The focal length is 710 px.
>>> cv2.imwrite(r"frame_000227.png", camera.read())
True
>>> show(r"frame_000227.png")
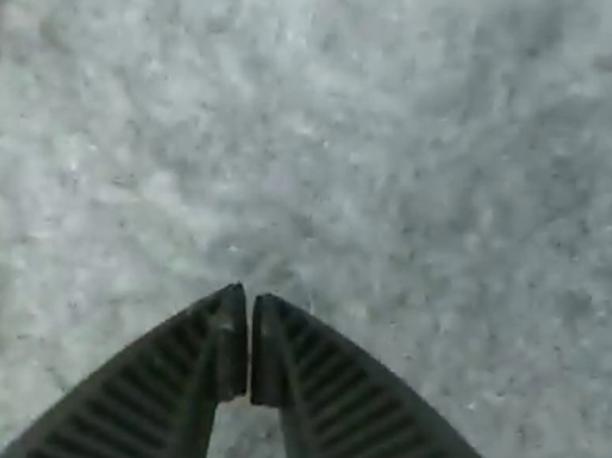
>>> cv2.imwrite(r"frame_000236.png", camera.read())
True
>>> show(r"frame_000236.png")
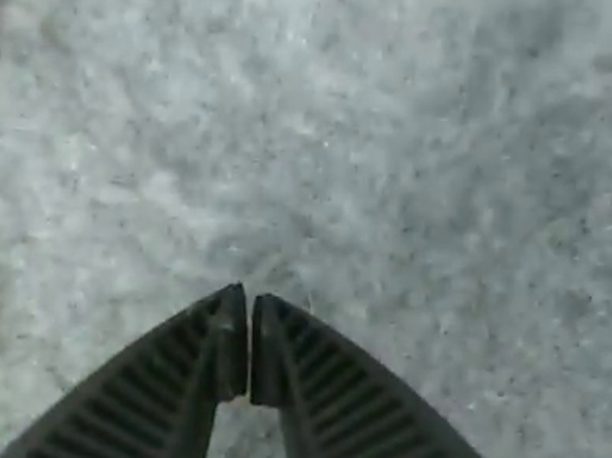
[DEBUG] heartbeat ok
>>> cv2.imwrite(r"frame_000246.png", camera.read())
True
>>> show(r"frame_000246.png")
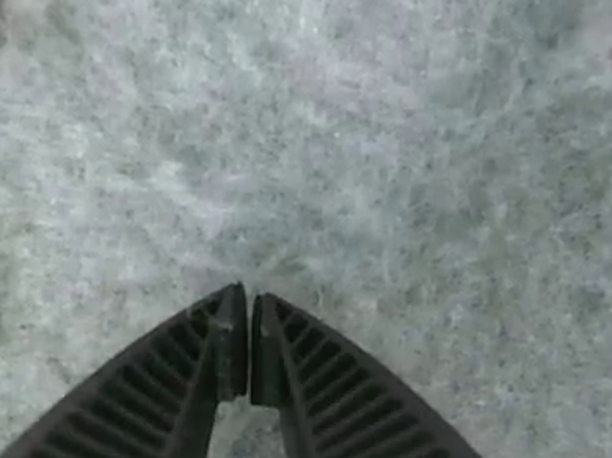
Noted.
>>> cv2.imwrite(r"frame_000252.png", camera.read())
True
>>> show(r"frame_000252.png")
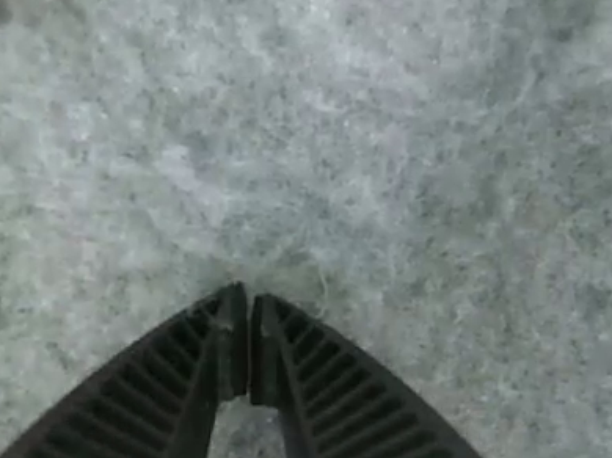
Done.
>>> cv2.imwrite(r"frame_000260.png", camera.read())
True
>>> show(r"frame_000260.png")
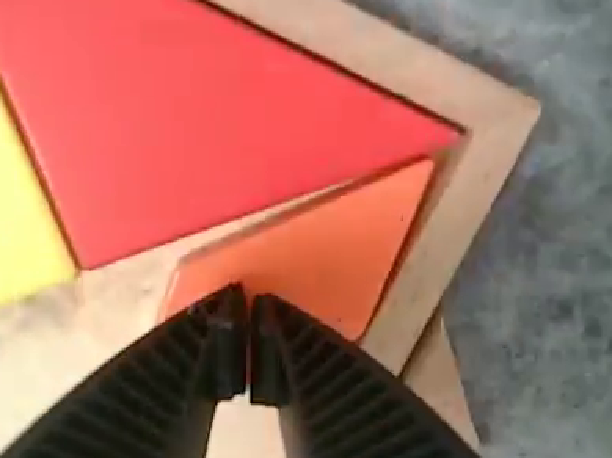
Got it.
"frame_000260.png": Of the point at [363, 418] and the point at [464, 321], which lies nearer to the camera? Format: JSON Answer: {"estimate": "point at [363, 418]"}
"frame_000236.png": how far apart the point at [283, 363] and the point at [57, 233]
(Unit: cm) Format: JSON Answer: {"estimate_cm": 4.6}
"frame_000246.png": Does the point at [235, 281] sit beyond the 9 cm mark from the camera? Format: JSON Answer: {"estimate": true}
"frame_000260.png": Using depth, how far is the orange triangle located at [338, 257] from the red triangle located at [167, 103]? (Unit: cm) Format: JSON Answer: {"estimate_cm": 4.0}
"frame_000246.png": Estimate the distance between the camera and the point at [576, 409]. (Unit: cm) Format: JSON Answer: {"estimate_cm": 13.9}
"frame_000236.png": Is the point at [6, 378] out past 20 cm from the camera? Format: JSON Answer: {"estimate": false}
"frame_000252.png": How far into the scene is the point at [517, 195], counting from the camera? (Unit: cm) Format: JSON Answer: {"estimate_cm": 12.9}
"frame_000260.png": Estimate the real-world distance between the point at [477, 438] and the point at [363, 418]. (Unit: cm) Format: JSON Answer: {"estimate_cm": 5.2}
